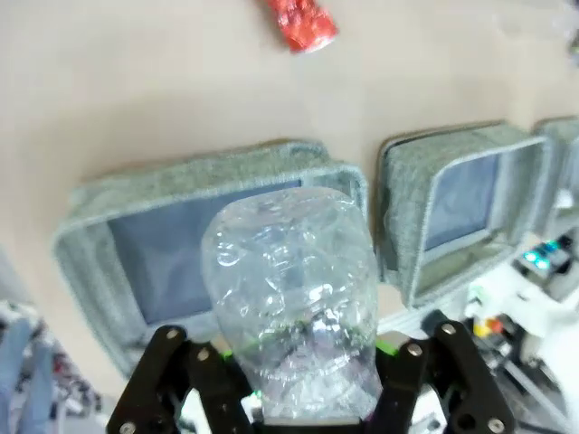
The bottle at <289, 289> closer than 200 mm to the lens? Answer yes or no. Yes
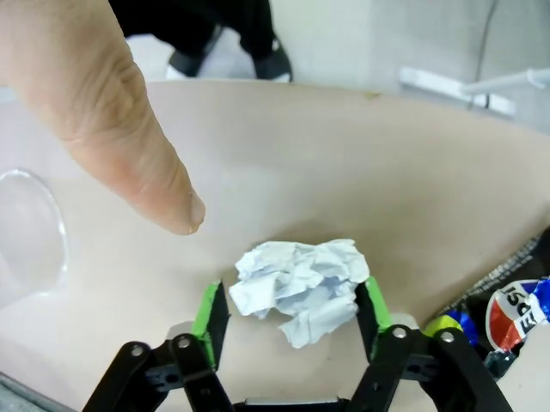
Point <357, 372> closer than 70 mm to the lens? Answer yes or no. No
